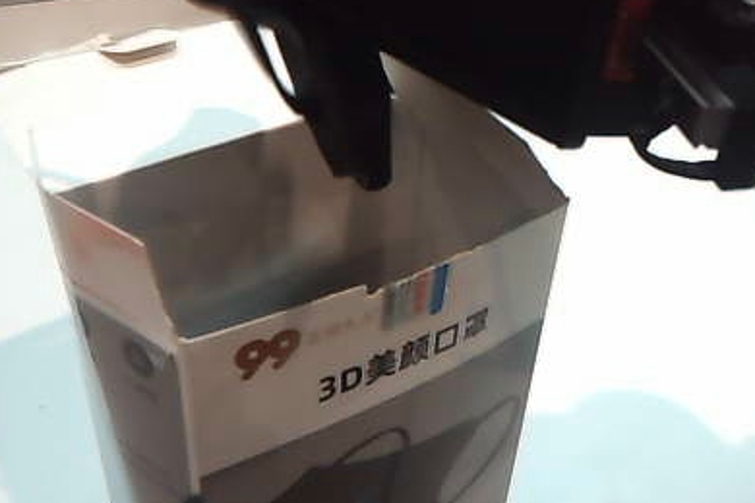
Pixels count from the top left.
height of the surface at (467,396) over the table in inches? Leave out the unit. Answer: 4.1
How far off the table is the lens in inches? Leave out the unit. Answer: 12.1
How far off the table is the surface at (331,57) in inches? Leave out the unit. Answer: 8.3
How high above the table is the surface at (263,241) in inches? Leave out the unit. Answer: 4.7
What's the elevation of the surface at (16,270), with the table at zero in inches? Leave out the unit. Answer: 0.0
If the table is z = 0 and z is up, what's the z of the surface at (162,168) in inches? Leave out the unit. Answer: 6.3
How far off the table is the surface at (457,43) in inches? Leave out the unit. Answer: 8.6
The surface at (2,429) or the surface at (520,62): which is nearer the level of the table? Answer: surface at (2,429)
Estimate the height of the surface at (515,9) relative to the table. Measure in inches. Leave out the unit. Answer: 9.0
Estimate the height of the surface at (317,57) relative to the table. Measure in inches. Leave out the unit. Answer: 8.3
